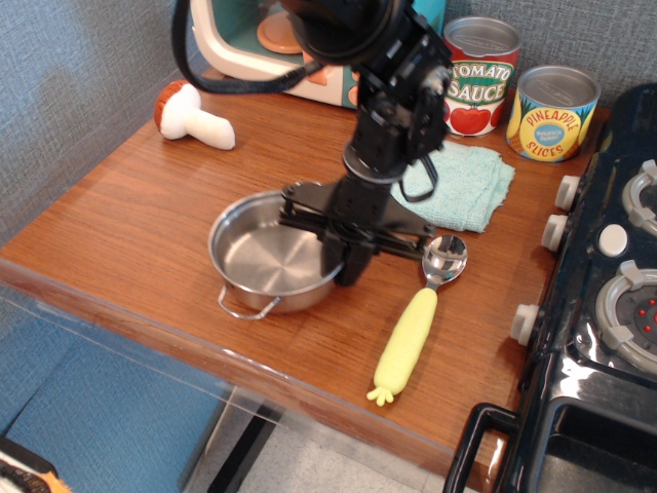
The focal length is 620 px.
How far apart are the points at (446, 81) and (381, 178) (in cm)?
6.7
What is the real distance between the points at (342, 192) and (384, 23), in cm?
15.1
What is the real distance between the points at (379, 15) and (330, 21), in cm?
2.1
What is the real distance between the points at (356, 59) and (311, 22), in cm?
2.3
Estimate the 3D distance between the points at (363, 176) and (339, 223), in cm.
6.5
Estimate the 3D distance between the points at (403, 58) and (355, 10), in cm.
5.5
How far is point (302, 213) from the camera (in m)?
0.416
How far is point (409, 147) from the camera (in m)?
0.340
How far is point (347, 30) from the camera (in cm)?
23.7
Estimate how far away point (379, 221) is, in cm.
40.0
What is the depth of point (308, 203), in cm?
39.9
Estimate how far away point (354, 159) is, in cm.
36.4
